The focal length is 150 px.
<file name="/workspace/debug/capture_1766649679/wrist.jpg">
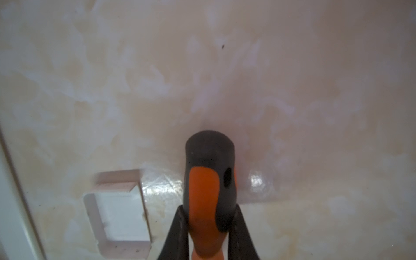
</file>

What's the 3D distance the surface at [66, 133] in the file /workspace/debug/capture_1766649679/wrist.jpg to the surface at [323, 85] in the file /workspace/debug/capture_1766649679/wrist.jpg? approximately 16.6 centimeters
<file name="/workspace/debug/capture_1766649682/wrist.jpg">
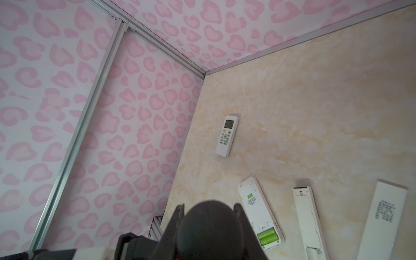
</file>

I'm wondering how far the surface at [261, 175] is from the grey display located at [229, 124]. approximately 18.3 centimeters
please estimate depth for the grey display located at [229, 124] approximately 49.5 centimeters
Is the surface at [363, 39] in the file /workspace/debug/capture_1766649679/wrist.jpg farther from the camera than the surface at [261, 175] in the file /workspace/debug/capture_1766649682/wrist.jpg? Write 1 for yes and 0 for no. 0
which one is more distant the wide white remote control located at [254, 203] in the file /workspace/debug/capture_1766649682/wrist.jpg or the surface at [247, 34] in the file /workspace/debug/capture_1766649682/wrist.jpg the surface at [247, 34] in the file /workspace/debug/capture_1766649682/wrist.jpg
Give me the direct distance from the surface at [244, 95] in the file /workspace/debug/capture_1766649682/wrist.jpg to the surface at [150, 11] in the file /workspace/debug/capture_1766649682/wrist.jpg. approximately 43.4 centimeters
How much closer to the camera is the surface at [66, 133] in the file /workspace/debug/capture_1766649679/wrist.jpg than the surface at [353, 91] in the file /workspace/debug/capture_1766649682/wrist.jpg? 18.8 centimeters
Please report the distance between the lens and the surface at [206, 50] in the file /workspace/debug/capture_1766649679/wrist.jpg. approximately 8.4 centimeters
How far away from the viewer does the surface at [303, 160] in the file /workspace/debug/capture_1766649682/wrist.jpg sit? approximately 31.8 centimeters
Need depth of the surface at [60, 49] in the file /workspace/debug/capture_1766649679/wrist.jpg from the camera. approximately 8.7 centimeters
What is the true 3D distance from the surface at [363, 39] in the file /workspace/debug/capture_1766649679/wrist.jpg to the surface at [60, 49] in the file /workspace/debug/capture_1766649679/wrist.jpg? approximately 17.2 centimeters
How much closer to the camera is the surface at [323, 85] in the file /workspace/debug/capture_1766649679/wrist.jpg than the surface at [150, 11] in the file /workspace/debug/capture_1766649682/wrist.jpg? 43.5 centimeters
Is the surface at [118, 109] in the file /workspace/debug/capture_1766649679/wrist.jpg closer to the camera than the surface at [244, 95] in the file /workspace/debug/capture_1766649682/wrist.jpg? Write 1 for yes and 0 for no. 1
